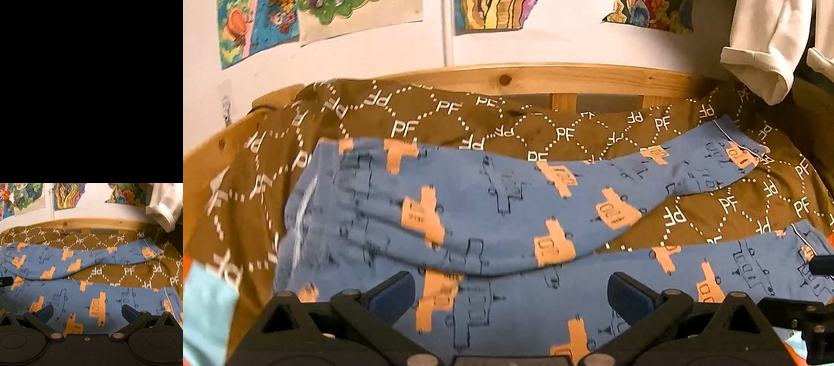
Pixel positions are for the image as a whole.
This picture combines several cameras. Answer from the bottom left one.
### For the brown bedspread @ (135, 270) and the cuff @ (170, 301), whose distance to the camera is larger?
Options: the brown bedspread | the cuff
the brown bedspread

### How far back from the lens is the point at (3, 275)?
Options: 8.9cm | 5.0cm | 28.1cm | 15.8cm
28.1cm

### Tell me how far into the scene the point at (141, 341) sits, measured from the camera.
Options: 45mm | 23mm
45mm

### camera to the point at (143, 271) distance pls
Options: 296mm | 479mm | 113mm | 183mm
296mm

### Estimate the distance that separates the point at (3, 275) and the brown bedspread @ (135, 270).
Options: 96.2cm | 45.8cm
45.8cm

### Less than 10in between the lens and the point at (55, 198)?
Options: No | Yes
No

